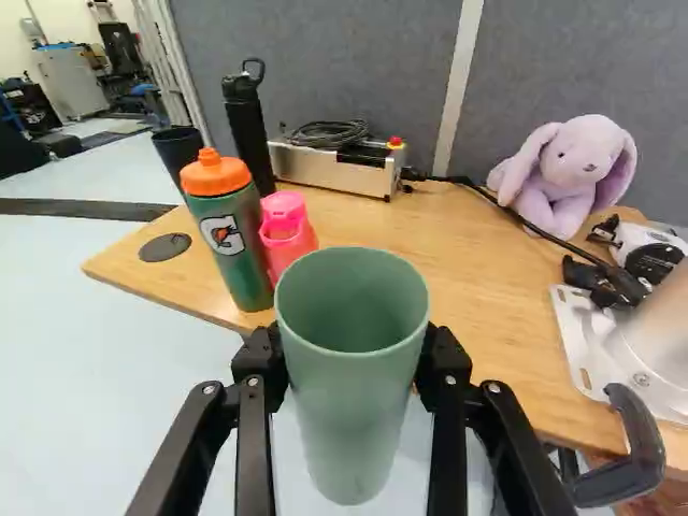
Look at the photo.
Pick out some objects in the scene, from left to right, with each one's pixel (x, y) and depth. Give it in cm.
- black cup: [180, 146]; 44.4 cm
- green bottle orange lid: [212, 174]; 24.4 cm
- tall black water bottle: [243, 106]; 49.3 cm
- pink water bottle: [286, 233]; 27.2 cm
- metal control box: [370, 168]; 56.9 cm
- purple stuffed bunny: [562, 173]; 42.8 cm

